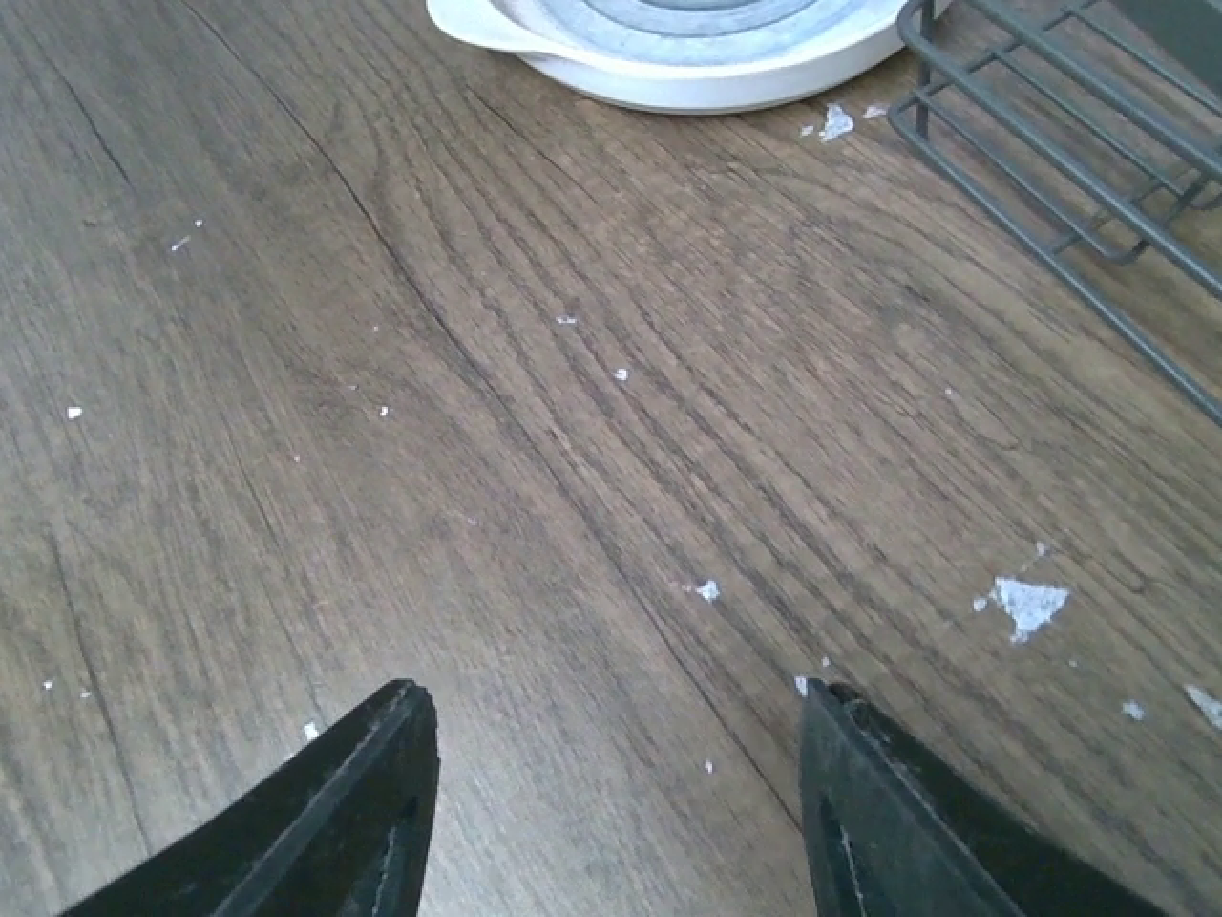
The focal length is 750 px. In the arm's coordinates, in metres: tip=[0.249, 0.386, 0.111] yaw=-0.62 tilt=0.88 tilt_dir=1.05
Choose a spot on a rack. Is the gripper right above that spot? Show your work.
Rack: pixel (1075, 125)
Spot straight below the gripper: (665, 764)
Error right in the picture ≈ 0.136 m
Error up in the picture ≈ 0.188 m
Picture right, in the arm's axes = (cos(yaw), sin(yaw)) = (cos(-0.62), sin(-0.62)) = (0.814, -0.581)
Picture up, in the arm's axes = (-sin(yaw), cos(yaw)) = (0.581, 0.814)
Move = error right × picture right + error up × picture up = 0.136 × (0.814, -0.581) + 0.188 × (0.581, 0.814) = (0.220, 0.074) m
Goal = tip + move = (0.249, 0.386) + (0.220, 0.074) = (0.469, 0.460) m
Length of the move = √(0.220² + 0.074²) = 0.232 m
Lined up (within 0.02 m)? 0.232 ≥ 0.02, so no
